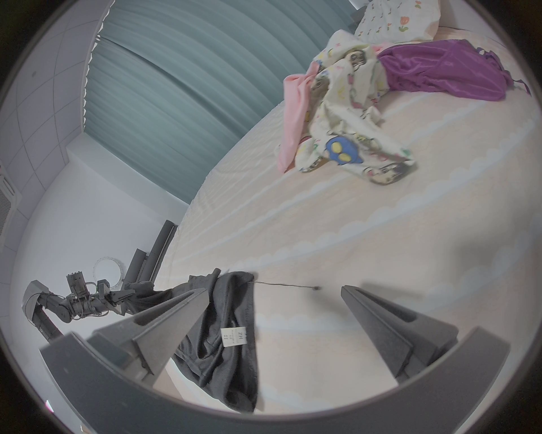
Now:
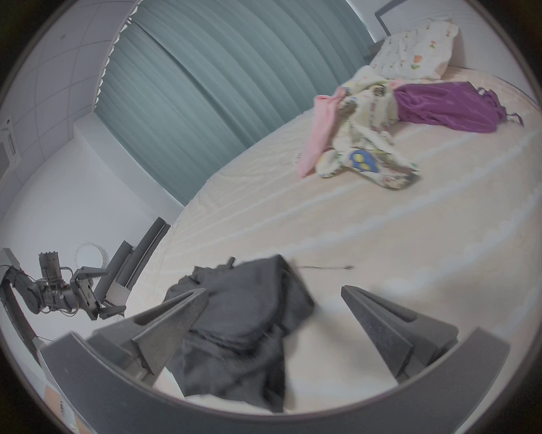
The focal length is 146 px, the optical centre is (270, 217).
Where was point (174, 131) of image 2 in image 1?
[166, 134]
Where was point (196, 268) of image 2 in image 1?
[190, 277]
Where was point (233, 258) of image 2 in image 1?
[217, 269]
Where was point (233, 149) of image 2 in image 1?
[228, 142]
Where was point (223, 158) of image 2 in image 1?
[220, 152]
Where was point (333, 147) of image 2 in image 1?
[310, 135]
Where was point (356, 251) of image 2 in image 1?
[329, 268]
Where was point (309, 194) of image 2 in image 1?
[289, 193]
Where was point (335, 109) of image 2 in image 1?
[307, 90]
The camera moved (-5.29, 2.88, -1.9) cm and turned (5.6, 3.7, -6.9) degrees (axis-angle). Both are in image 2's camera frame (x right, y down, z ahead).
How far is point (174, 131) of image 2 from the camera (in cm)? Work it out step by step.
Same point in image 1: (166, 134)
Lens distortion: too large to triangulate
Depth by eye ≈ 146.6 cm
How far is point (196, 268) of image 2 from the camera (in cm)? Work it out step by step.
Same point in image 1: (190, 277)
Lens distortion: too large to triangulate
Depth by eye ≈ 27.9 cm
